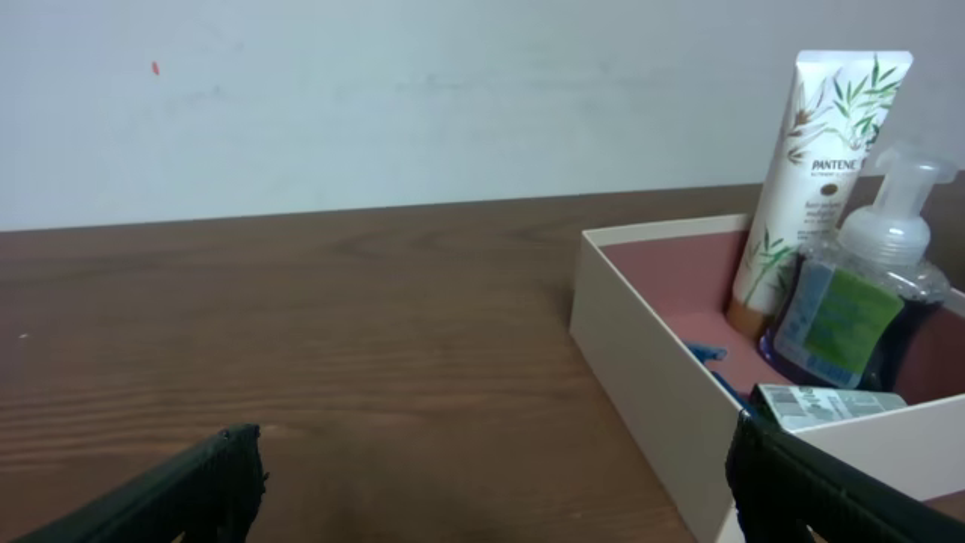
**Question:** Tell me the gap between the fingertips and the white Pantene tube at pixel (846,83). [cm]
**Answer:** 33.7

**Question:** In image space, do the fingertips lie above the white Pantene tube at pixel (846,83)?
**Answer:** no

